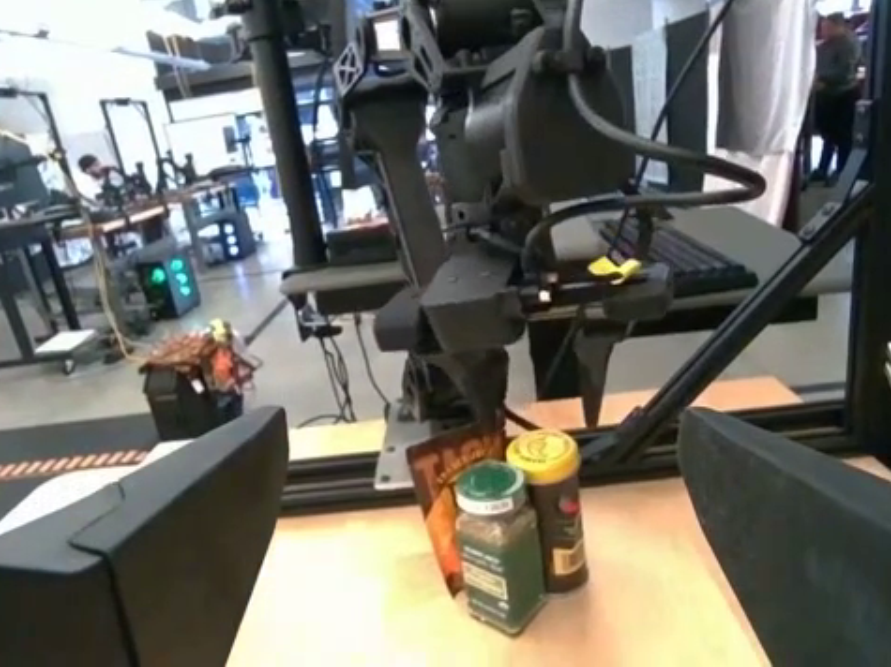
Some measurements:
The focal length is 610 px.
You're looking through the wrist camera. How would you move to aim straight at the yellow lid at (x=544, y=450)? (in inches) Answer: 2.6 in to the right; 6.2 in down.
What is the Euclidean distance from the gripper fingertips to the green-lidded jar at (x=498, y=523)? (in inches) Answer: Approx. 11.4 in.
How much reach is still needed along the approach axis to get level with the yellow lid at (x=544, y=450)? (in inches) Answer: Approx. 10.4 in.
